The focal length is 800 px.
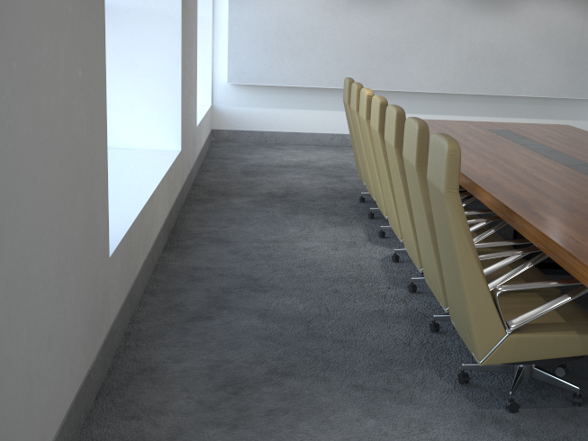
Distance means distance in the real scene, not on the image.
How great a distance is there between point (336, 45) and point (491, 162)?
22.5 feet

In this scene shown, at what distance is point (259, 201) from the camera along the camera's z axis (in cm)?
899

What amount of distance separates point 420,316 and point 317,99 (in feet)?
27.2

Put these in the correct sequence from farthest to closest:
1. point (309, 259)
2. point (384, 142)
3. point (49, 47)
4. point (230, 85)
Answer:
point (230, 85) → point (309, 259) → point (384, 142) → point (49, 47)

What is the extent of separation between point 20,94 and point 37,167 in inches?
13.2

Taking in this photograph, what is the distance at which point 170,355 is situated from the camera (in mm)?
4752

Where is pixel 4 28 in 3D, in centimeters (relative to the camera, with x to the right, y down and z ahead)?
(-92, -62, 264)

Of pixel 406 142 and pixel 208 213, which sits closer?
pixel 406 142

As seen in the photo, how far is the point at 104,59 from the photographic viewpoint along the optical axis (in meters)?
4.28

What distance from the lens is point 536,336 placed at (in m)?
3.99

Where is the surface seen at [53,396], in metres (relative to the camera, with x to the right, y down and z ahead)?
(-0.99, 0.73, 3.39)

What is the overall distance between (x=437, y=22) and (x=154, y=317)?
9080mm

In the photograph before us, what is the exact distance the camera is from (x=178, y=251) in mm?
6910

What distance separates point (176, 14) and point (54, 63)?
5074 mm

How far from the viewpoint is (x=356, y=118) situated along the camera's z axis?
782 centimetres

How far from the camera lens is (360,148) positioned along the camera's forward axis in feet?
26.6

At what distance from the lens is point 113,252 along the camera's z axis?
4.67m

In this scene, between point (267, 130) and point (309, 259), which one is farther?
point (267, 130)

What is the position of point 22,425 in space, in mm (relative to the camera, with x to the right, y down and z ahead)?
(-967, 732, 2951)

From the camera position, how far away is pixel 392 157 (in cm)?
564

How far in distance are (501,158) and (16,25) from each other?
485 centimetres

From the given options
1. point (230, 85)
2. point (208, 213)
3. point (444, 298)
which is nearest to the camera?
point (444, 298)

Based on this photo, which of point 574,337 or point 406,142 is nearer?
point 574,337
